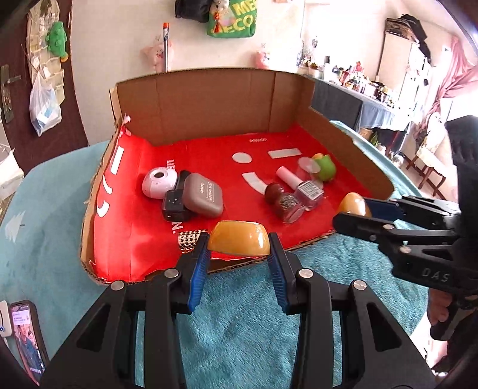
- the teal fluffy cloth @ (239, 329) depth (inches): 5
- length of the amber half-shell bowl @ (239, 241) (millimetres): 34
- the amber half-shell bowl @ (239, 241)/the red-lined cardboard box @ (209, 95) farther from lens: red-lined cardboard box
